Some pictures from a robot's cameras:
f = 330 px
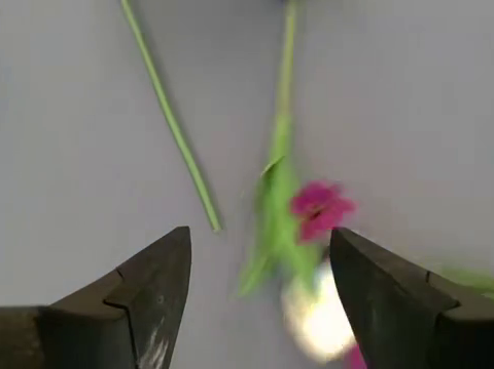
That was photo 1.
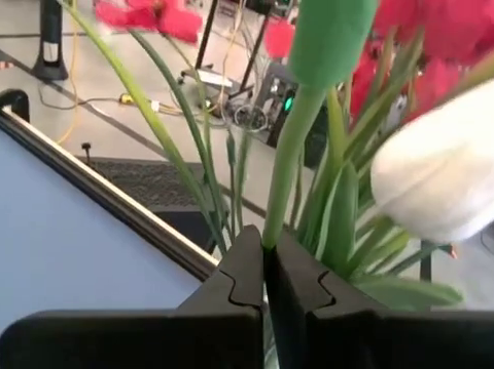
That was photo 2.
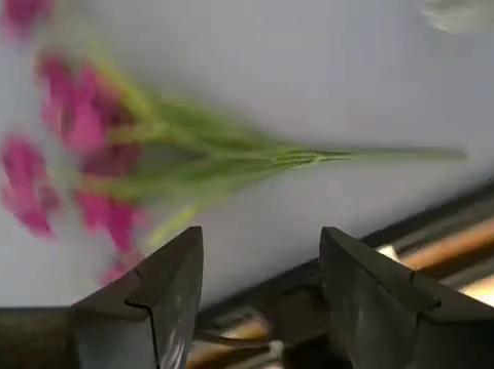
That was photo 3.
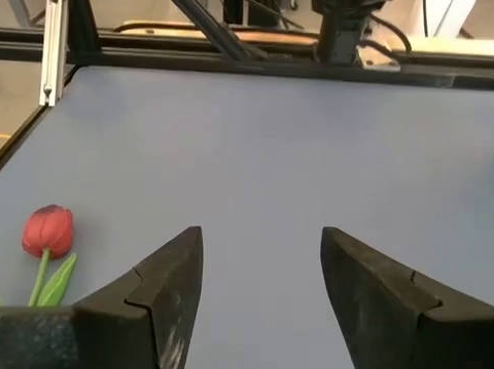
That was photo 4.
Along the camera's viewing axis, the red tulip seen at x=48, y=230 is 24 centimeters out.
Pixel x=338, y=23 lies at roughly 44 centimeters from the camera.
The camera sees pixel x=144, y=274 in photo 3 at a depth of 7 centimeters.
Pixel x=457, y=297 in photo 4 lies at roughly 6 centimeters from the camera.
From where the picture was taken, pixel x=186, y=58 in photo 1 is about 22 centimeters away.
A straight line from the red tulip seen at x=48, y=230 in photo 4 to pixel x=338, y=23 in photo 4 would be 42 centimeters long.
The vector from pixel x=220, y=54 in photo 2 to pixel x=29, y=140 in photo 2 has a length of 321 centimeters.
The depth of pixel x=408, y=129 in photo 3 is 24 centimeters.
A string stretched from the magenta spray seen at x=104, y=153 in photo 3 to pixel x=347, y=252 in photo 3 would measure 18 centimeters.
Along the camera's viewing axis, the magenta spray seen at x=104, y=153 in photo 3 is 22 centimeters out.
